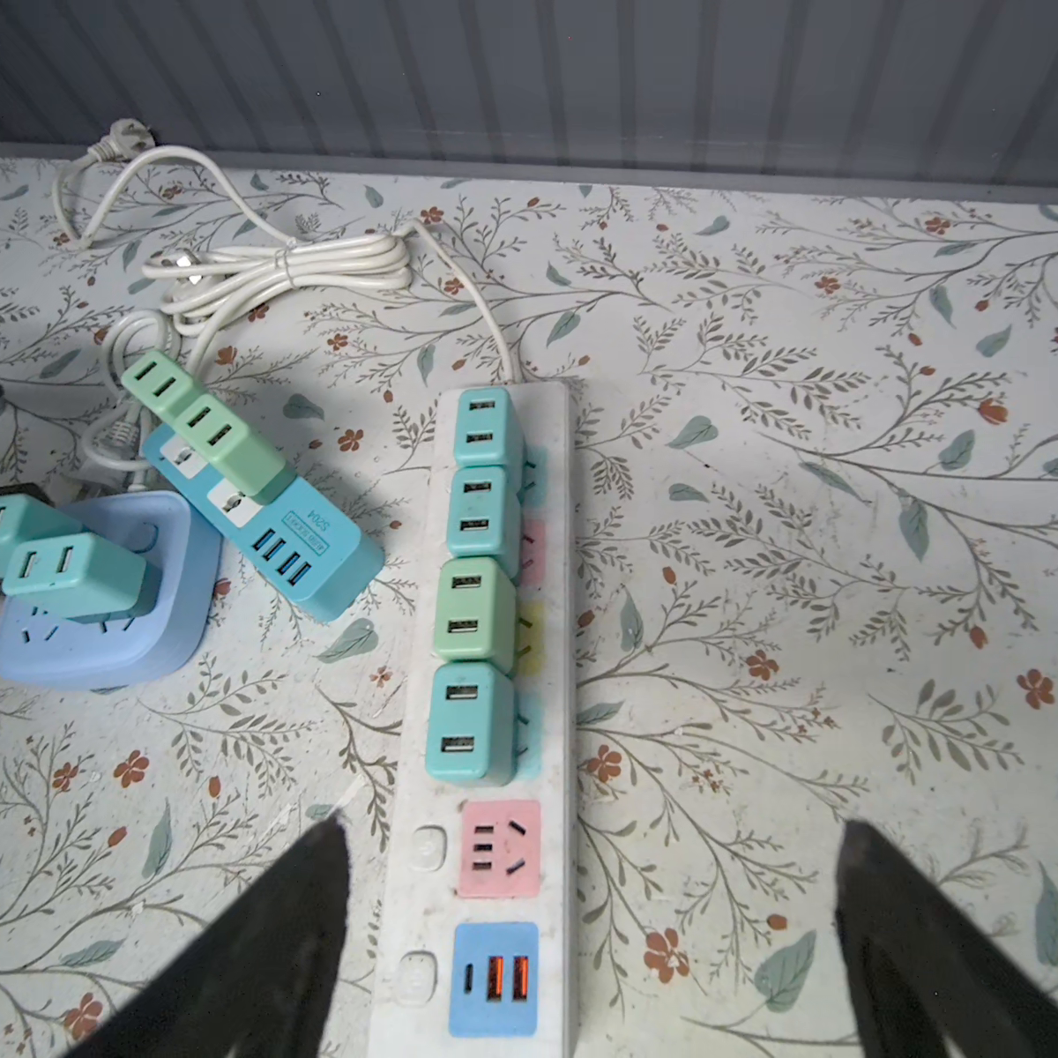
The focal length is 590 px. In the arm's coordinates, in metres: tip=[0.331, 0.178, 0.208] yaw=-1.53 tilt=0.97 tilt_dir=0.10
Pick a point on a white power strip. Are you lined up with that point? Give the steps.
White power strip: at (428, 909)
Spot straight below the gripper: (626, 857)
Offset right in the image ≈ -0.081 m
Offset up in the image ≈ -0.017 m
Image right, in the arm's axes = (cos(yaw), sin(yaw)) = (cos(-1.53), sin(-1.53)) = (0.041, -0.999)
Image up, in the arm's axes = (-sin(yaw), cos(yaw)) = (0.999, 0.041)
Move = offset right · image right + offset up · image up = -0.081 · (0.041, -0.999) + (-0.017) · (0.999, 0.041) = (-0.020, 0.080) m
New position = tip + move = (0.331, 0.178) + (-0.020, 0.080) = (0.311, 0.258) m
Length of the move = √((-0.020)² + 0.080²) = 0.082 m
Lined up (within 0.02 m)? 0.082 ≥ 0.02, so no
